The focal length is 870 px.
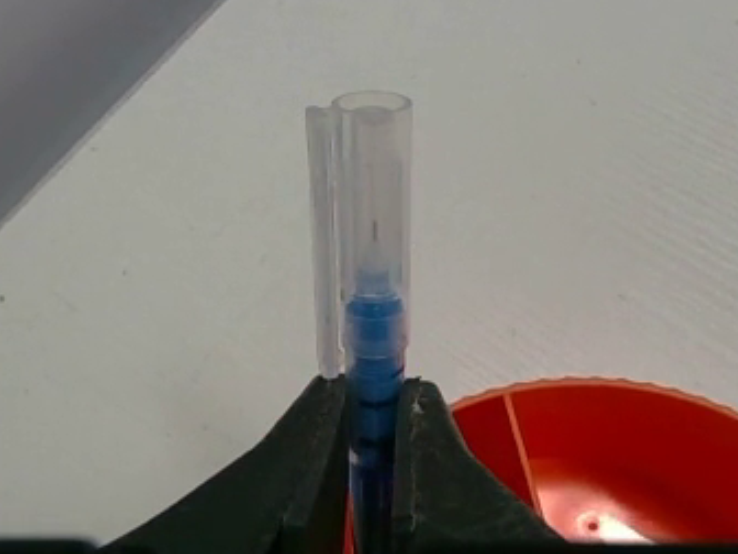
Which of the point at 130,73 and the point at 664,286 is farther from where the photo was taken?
the point at 130,73

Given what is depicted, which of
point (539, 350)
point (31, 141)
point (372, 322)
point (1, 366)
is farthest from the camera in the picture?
point (31, 141)

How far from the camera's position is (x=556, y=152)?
319 millimetres

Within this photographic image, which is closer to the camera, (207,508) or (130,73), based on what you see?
(207,508)

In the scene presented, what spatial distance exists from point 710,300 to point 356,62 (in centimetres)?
16.3

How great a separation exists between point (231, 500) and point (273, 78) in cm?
27.6

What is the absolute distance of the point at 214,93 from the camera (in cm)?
34.7

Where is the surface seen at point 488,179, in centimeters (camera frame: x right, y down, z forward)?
(4.4, -3.6, 31.8)

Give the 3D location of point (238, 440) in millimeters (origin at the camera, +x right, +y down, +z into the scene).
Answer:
(-43, 55, 288)

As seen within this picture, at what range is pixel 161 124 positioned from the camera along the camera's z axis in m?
0.344

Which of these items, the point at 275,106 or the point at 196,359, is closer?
the point at 196,359

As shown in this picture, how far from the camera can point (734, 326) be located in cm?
28.5

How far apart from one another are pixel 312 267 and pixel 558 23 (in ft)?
0.461

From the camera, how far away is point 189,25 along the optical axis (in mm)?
368

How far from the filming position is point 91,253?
0.324m

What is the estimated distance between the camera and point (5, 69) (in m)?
0.344

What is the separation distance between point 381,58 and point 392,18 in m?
0.020

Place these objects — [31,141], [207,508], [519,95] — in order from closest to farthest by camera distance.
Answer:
[207,508]
[519,95]
[31,141]

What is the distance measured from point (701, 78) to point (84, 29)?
0.817 feet

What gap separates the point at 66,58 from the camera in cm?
36.2

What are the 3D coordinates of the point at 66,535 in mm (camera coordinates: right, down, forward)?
(-98, 84, 282)

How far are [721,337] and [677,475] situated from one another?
99 mm

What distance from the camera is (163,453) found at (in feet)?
0.949
